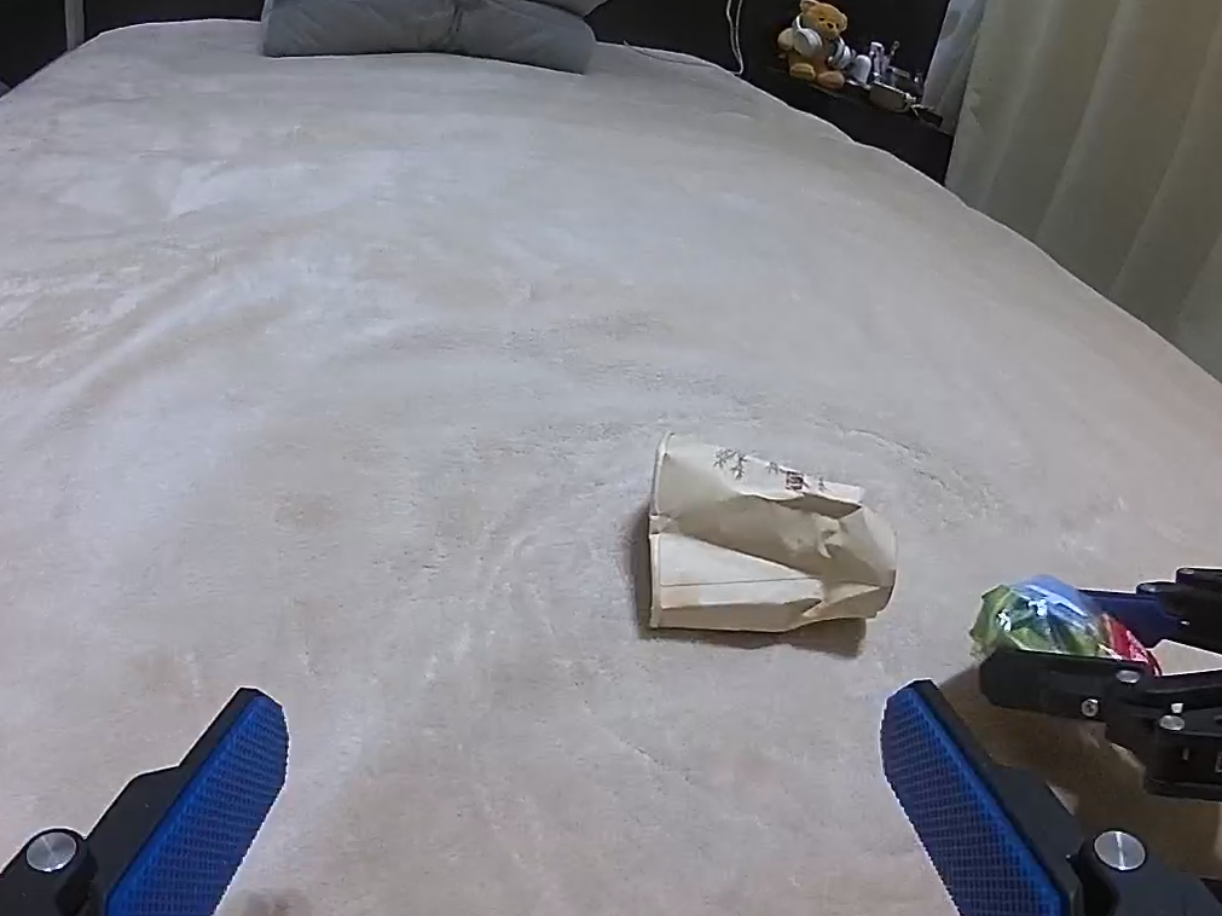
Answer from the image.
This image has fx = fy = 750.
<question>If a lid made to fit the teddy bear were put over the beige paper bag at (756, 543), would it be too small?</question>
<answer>no</answer>
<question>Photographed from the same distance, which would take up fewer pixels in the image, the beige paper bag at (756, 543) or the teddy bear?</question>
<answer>the beige paper bag</answer>
